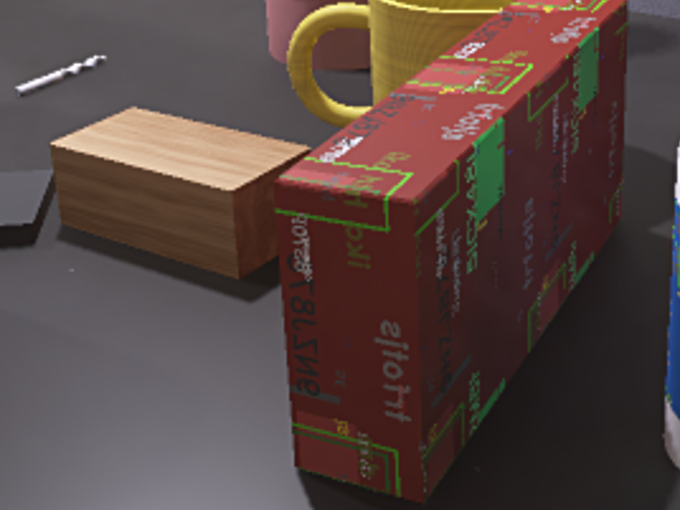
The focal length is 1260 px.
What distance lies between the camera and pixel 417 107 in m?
0.358

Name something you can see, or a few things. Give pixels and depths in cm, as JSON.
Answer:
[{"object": "block", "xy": [176, 189], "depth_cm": 46.1}]

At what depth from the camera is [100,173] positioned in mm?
483

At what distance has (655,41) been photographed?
26.99 inches

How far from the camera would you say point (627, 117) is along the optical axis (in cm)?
58.5

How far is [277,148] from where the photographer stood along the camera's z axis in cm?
47.8

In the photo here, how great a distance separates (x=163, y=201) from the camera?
1.534 ft

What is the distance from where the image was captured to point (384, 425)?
334mm
